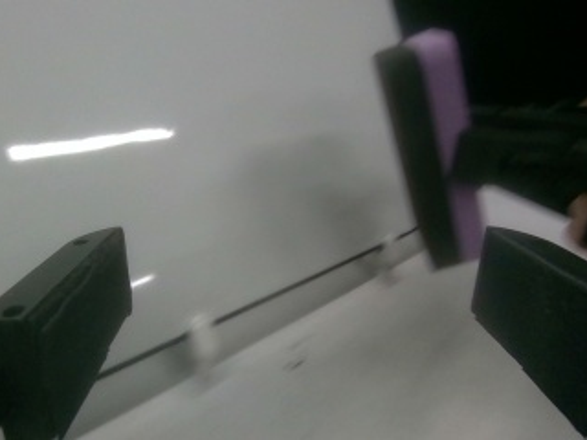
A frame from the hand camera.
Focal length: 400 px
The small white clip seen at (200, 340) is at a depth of 7.6 inches.
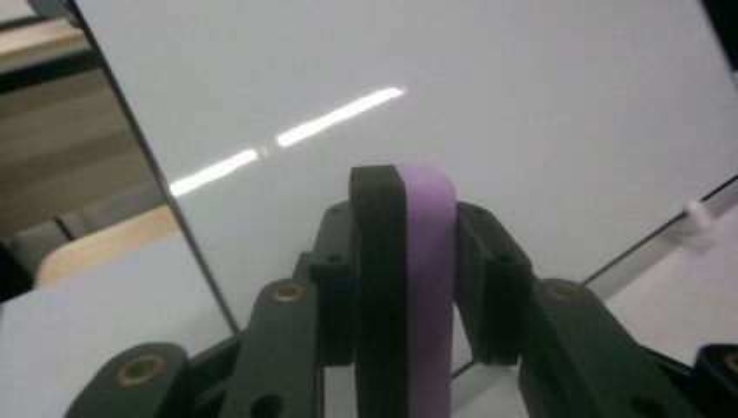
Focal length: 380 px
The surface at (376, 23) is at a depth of 8.2 inches.
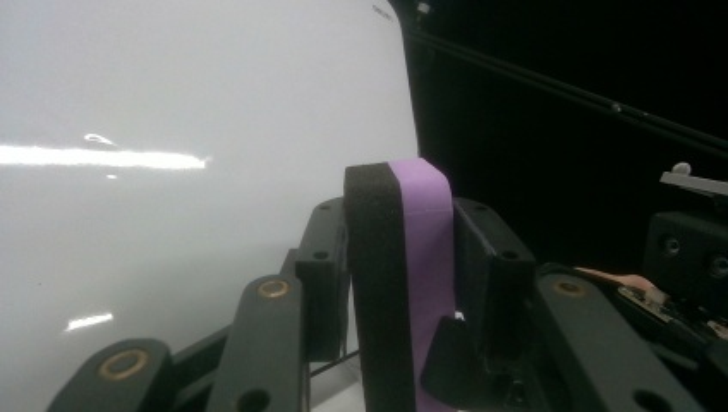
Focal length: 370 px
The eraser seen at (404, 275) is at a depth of 3.6 inches.
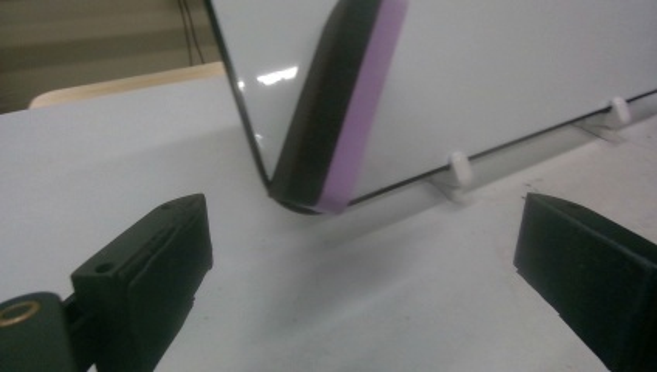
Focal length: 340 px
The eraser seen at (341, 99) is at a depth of 5.7 inches.
